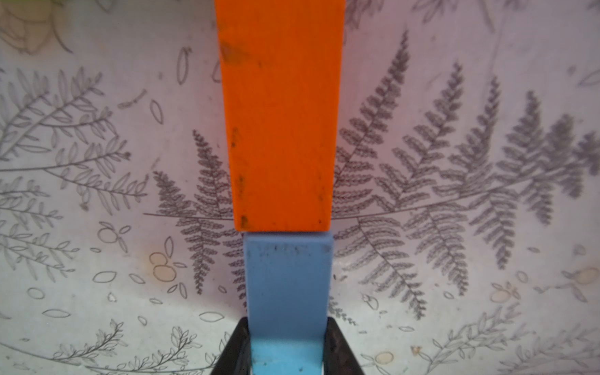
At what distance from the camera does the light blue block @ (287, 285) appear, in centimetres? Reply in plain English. 7.4 centimeters from the camera.
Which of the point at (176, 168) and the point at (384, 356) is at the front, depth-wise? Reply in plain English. The point at (176, 168) is the nearer one.
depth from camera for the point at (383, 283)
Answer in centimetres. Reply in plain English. 9.2 centimeters, roughly.
